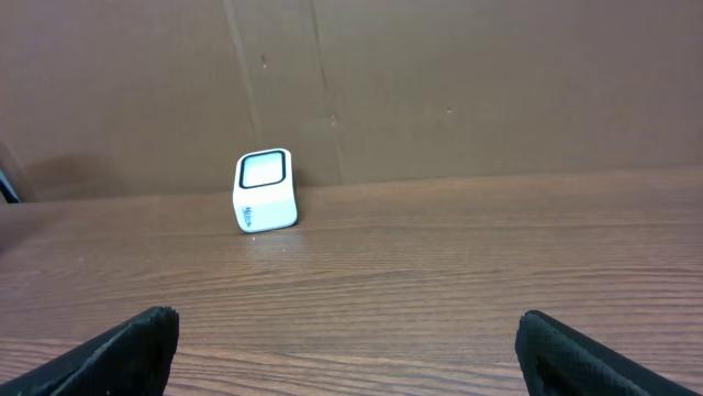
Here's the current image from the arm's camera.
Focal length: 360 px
Operator: If the gripper were to line up with the scanner, would it shift left or right?
Robot: The lateral correction needed for the scanner is to the left.
Operator: how far do the fingers have to go forward to get to the scanner
Use mm.
Robot: Ignoring sideways offset, the scanner is ahead of the fingertips along the gripper's axis by 400 mm.
